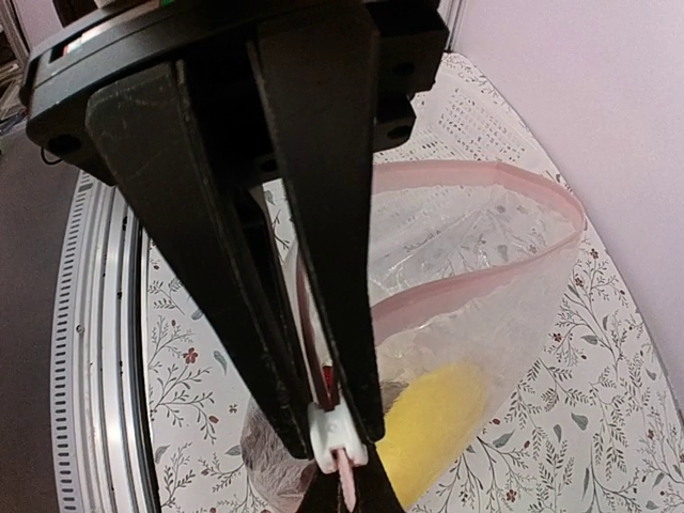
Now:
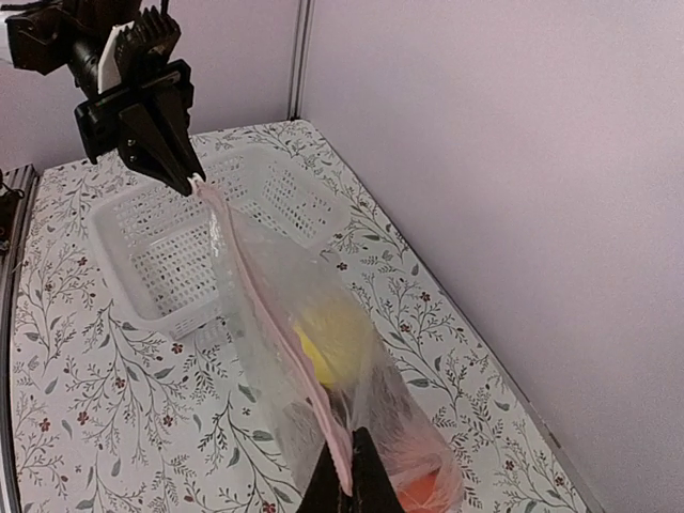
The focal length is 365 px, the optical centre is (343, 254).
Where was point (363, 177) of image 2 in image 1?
[530, 122]
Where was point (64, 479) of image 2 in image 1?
[213, 420]
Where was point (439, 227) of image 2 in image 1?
[615, 186]
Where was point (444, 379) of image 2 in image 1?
[609, 339]
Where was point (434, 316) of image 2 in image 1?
[602, 275]
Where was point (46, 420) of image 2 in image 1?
[192, 350]
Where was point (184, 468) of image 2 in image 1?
hidden
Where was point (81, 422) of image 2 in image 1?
hidden
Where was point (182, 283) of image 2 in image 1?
hidden
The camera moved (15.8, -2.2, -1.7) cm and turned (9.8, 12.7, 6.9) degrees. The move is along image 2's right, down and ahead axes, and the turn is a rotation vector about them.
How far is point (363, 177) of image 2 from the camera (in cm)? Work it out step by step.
Same point in image 1: (530, 122)
Lens distortion: too large to triangulate
Depth ~ 76.7 cm
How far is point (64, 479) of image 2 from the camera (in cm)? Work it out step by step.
Same point in image 1: (213, 420)
Lens distortion: too large to triangulate
Depth ~ 29.5 cm
